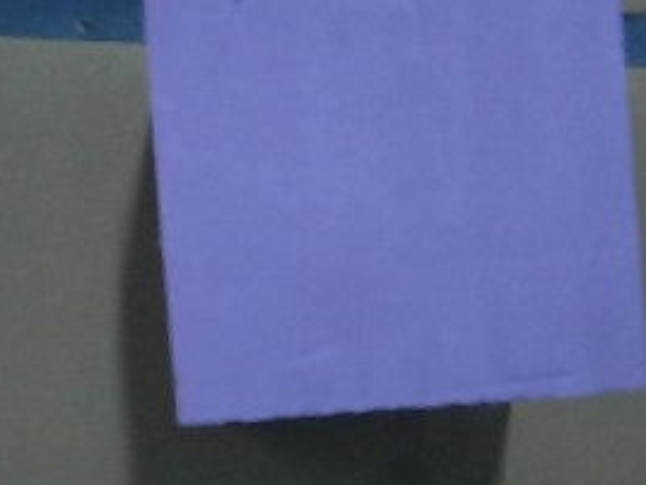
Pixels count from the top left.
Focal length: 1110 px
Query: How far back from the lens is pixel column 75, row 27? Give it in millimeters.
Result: Approximately 201 mm.
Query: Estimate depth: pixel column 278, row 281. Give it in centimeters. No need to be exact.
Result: That's 14 cm.
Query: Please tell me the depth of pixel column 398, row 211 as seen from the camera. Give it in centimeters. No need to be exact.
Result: 14 cm.
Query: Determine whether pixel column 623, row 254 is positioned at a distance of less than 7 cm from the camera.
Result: No
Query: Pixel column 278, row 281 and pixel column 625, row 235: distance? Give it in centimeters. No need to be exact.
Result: Roughly 4 cm.
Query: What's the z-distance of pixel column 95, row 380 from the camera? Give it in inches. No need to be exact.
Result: It's roughly 8 in from the lens.
